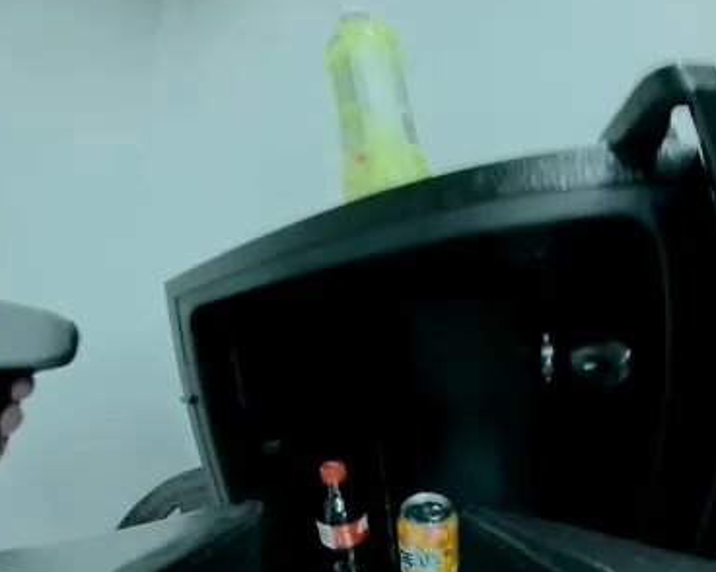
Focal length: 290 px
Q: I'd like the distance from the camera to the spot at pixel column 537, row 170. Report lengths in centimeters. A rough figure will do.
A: 13cm.
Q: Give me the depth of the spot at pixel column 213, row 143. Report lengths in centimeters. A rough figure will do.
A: 78cm.
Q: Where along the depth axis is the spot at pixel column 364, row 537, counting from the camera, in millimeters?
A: 255mm.
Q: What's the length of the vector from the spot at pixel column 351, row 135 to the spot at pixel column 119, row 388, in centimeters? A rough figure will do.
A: 84cm.
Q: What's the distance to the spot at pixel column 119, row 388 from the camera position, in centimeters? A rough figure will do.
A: 63cm.
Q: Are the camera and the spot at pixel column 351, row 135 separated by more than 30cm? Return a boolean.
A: False
